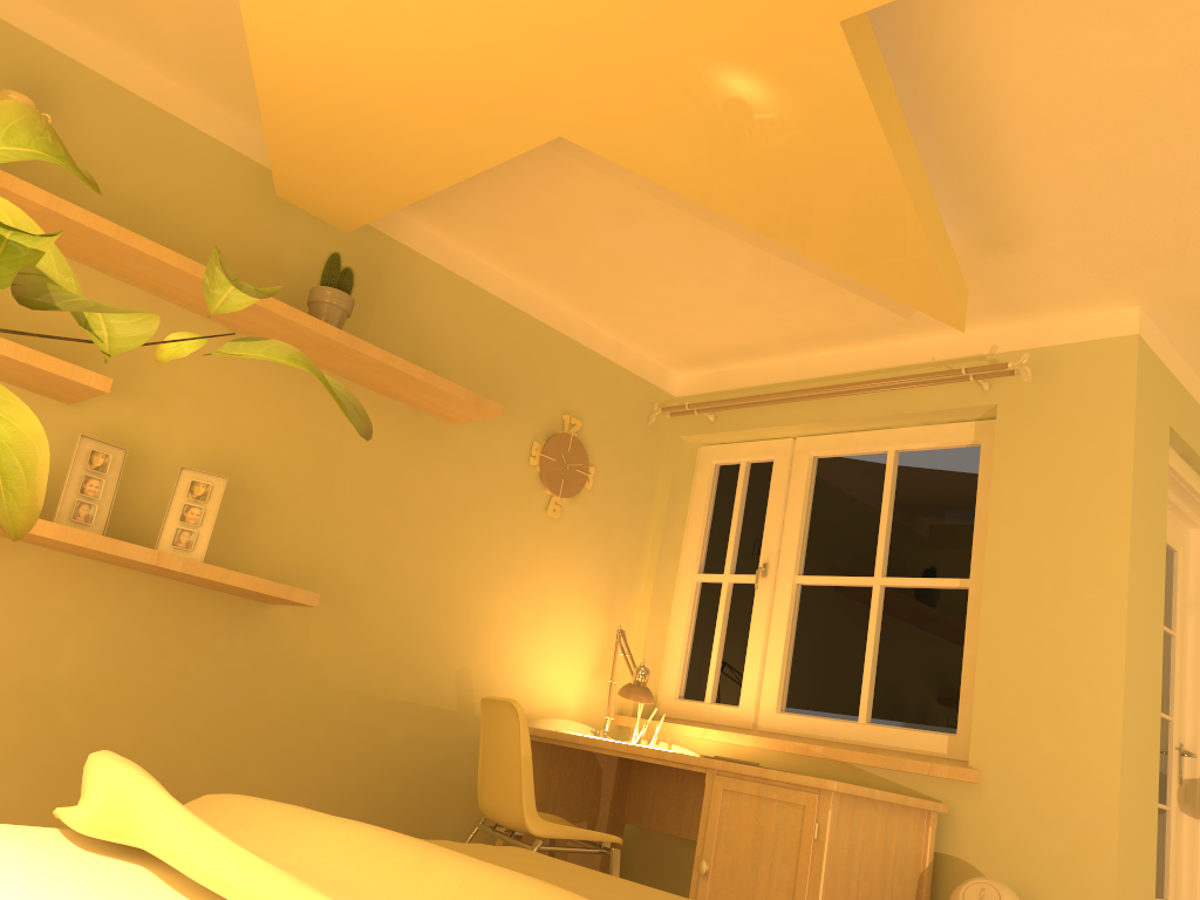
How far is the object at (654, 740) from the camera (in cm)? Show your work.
Edge pixels: (662, 716), (692, 755)
True size: about 19.2 cm
Size in the image = sqrt((692 - 662)^2 + (755 - 716)^2) = 49 px
Focal length: about 1040 px
Depth = focal length * true size / size in the image = 1040 * 19.2 / 49 = 407.5 cm
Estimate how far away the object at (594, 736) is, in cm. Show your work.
Edge pixels: (559, 730), (622, 742)
True size: about 24.3 cm
Size in the image = sqrt((622 - 559)^2 + (742 - 730)^2) = 64 px
Depth = focal length * true size / size in the image = 1040 * 24.3 / 64 = 394.9 cm
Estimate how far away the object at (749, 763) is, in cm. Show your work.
Edge pixels: (704, 755), (805, 770)
True size: about 33.6 cm
Size in the image = sqrt((805 - 704)^2 + (770 - 755)^2) = 102 px
Depth = focal length * true size / size in the image = 1040 * 33.6 / 102 = 342.6 cm
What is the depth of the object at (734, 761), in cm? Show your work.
Edge pixels: (711, 756), (760, 765)
True size: about 16.3 cm
Size in the image = sqrt((760 - 711)^2 + (765 - 756)^2) = 50 px
Depth = focal length * true size / size in the image = 1040 * 16.3 / 50 = 339.0 cm
